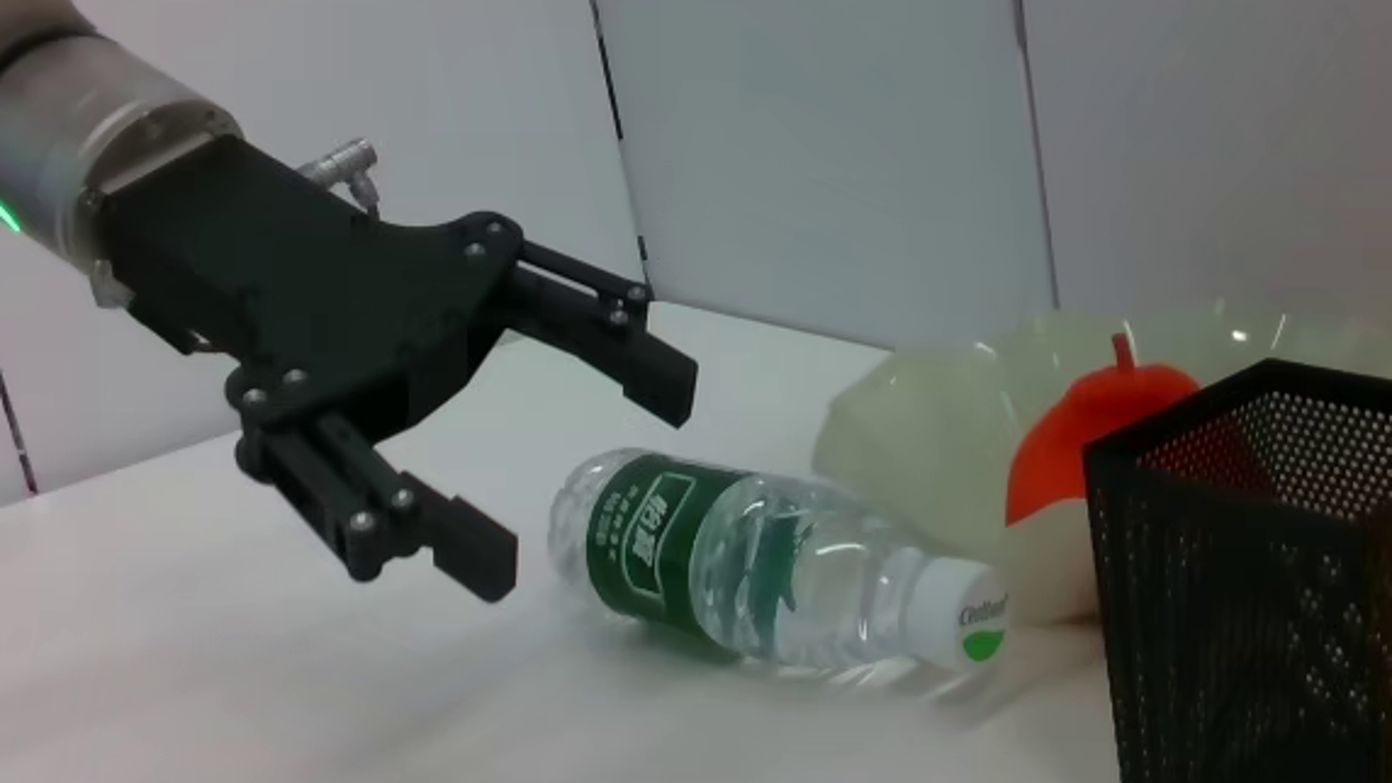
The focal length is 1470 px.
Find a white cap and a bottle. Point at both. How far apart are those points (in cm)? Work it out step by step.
White cap: pixel (960, 609), depth ≈ 43.0 cm
Bottle: pixel (775, 567), depth ≈ 47.1 cm
Offset in the image plane ≈ 5.3 cm
Depth offset = 47.1 − 43.0 = 4.1 cm
Distance = √(offset in the image plane² + depth offset²) = √(5.3² + 4.1²) = 6.7 cm
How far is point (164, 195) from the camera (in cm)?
39.6
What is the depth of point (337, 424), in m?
0.357
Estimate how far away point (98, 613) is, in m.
0.645
